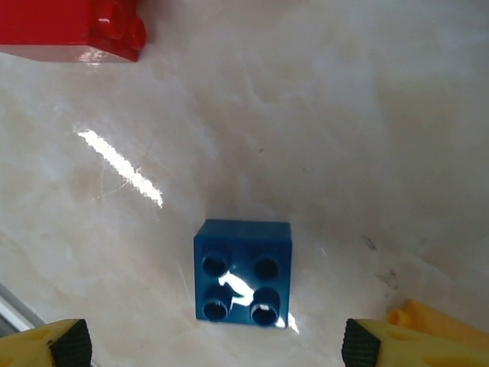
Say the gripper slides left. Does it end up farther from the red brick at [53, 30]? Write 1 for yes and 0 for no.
0
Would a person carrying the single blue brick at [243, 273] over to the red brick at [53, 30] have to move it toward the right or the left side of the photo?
left
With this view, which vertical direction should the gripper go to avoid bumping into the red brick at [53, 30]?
down
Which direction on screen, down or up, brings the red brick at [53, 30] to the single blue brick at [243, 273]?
down
